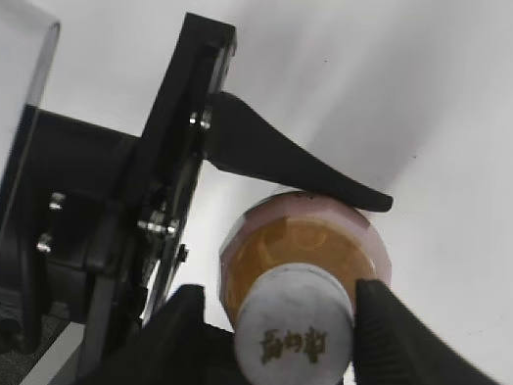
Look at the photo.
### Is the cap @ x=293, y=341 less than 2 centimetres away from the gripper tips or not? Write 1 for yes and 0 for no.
1

